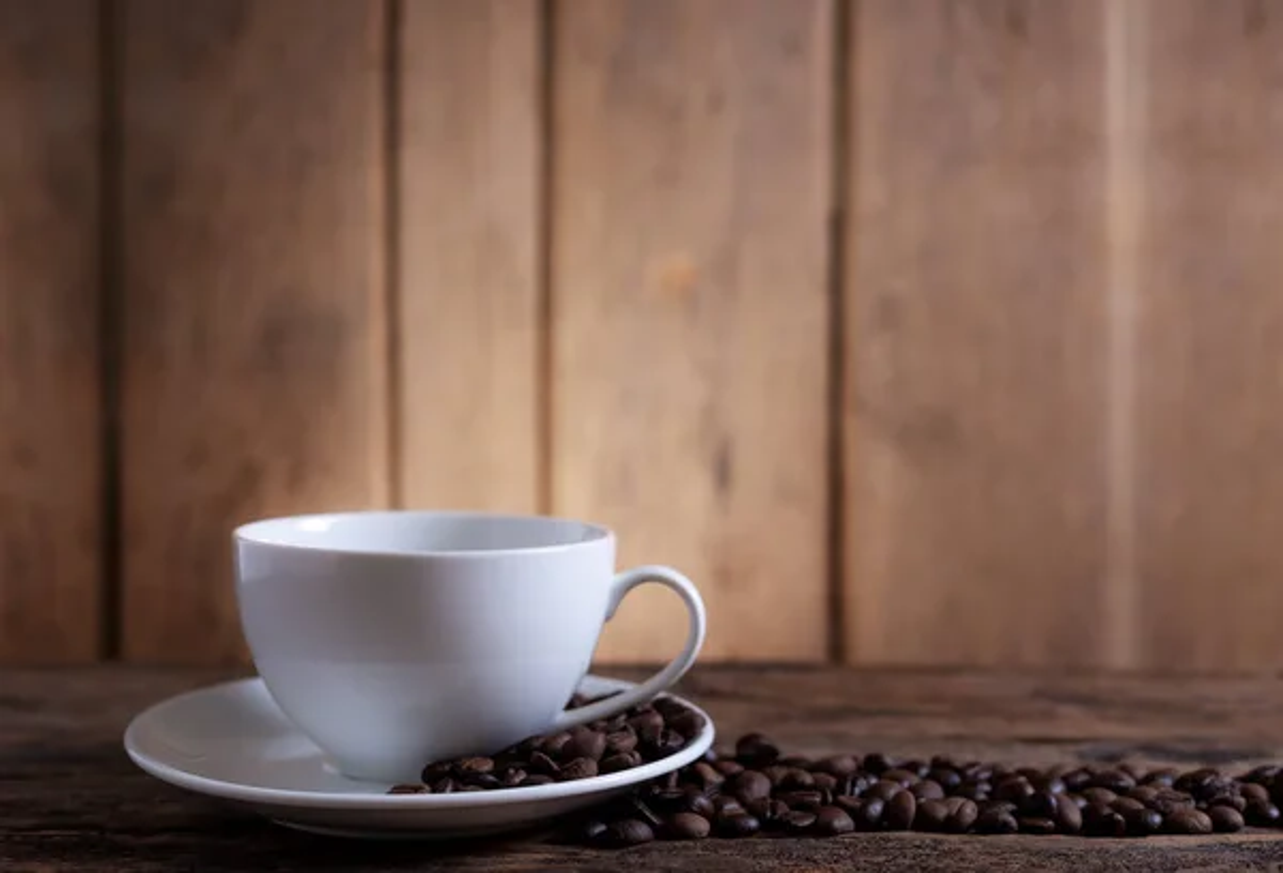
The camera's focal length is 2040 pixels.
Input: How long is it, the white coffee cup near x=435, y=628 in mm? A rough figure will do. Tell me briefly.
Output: About 117 millimetres.
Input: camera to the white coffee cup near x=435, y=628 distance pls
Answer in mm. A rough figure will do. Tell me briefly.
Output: Approximately 510 millimetres.
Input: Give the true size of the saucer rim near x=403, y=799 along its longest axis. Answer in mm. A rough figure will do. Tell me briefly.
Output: Looks like 136 millimetres.
